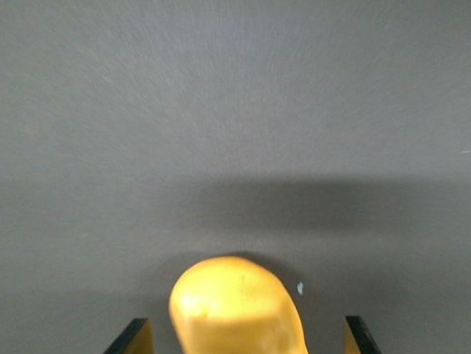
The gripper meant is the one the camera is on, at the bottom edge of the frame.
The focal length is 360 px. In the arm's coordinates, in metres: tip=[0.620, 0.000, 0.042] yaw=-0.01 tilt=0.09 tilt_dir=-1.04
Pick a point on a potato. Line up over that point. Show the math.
Potato: pixel (239, 337)
Where the gripper would land: (249, 338)
Gap right in the image: about -0.005 m
Gap up in the image: about 0.001 m
Image right, in the arm's axes = (cos(yaw), sin(yaw)) = (cos(-0.01), sin(-0.01)) = (1.000, -0.010)
Image up, in the arm's axes = (-sin(yaw), cos(yaw)) = (0.010, 1.000)
Move = gap right * image right + gap up * image up = -0.005 * (1.000, -0.010) + 0.001 * (0.010, 1.000) = (-0.005, 0.001) m
Target = tip + move = (0.620, 0.000) + (-0.005, 0.001) = (0.615, 0.001) m
Distance to move = sqrt((-0.005)^2 + 0.001^2) = 0.005 m
Lined up before moving (within 0.02 m)? 0.005 < 0.02, so yes
